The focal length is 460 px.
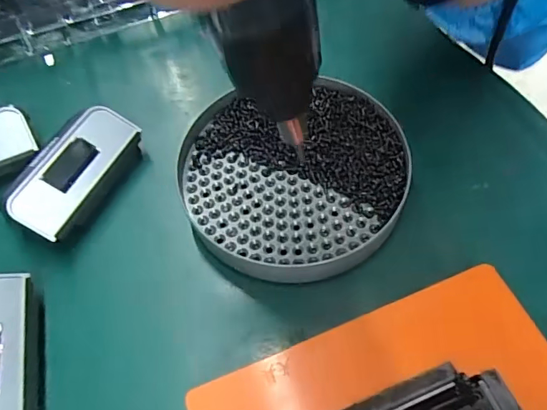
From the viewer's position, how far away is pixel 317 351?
186mm

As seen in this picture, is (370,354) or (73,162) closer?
(370,354)

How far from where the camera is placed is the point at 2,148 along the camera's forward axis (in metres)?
0.250

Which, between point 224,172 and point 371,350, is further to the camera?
point 224,172

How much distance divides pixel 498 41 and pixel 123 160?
0.222 meters

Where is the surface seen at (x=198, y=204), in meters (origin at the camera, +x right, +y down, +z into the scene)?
(-0.037, 0.000, 0.233)

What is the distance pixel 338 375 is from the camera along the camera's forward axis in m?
0.181

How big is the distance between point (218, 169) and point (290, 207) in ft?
0.146

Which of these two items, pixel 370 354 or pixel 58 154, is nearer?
pixel 370 354

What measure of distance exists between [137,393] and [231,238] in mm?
85

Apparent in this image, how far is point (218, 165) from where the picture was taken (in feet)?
0.800

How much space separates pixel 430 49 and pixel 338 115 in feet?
0.333

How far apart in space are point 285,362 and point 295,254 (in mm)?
51

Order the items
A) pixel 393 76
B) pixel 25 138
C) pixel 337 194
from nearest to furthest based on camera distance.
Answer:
pixel 337 194
pixel 25 138
pixel 393 76

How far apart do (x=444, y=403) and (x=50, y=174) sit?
0.205 meters

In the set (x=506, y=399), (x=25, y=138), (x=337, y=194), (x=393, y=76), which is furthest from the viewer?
(x=393, y=76)

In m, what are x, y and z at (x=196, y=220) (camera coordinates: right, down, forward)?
(-0.038, 0.008, 0.228)

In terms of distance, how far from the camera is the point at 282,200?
231 millimetres

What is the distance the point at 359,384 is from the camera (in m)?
0.178

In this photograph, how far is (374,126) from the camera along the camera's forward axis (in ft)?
0.795

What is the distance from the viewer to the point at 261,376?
0.595 feet

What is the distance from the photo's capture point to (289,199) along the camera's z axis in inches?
9.09

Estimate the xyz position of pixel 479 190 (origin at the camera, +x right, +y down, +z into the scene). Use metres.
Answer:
(0.106, -0.007, 0.238)
